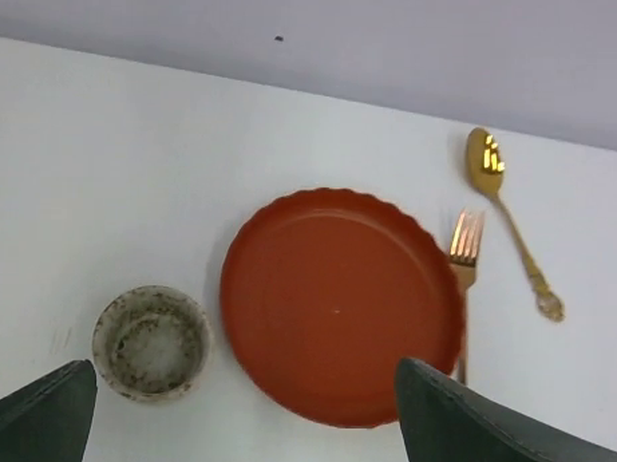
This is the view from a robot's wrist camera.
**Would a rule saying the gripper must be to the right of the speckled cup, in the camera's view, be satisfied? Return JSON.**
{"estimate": "yes"}

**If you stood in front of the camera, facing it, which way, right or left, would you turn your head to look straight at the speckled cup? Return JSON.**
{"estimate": "right"}

